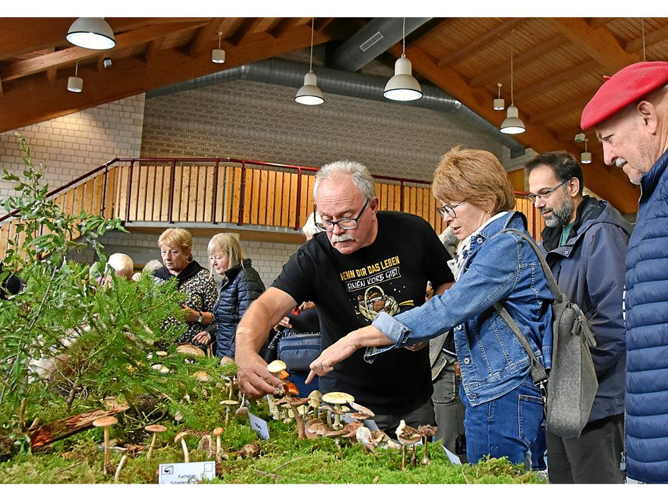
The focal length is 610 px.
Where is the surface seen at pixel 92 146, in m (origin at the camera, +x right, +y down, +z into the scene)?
(-5.02, -2.17, 12.74)

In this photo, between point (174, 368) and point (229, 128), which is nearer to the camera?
point (174, 368)

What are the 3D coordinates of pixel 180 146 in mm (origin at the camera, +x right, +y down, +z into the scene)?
(-3512, -2389, 13971)

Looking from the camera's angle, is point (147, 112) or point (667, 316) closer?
point (667, 316)

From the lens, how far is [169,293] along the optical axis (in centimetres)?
173

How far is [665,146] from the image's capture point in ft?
4.90

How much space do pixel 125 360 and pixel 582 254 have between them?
178 centimetres

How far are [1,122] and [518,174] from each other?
11.9 metres

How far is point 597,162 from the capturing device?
1504cm

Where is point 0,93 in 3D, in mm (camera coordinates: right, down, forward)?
(-5826, -2746, 10708)

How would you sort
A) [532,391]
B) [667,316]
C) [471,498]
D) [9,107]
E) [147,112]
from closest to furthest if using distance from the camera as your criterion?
[471,498] < [667,316] < [532,391] < [9,107] < [147,112]

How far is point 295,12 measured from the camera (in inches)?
64.1

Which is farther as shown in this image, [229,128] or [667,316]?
[229,128]

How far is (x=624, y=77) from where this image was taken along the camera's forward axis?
4.91ft

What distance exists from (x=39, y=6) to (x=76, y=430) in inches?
41.2

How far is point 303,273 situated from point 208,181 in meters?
9.90

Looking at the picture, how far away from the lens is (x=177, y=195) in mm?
11707

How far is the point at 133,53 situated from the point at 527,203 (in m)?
9.26

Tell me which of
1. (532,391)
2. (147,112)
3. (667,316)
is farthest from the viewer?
(147,112)

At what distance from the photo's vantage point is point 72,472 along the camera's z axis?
121 cm

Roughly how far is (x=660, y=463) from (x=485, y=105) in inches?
553

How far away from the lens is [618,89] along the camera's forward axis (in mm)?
1498

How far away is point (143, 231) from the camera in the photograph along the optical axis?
12248 mm
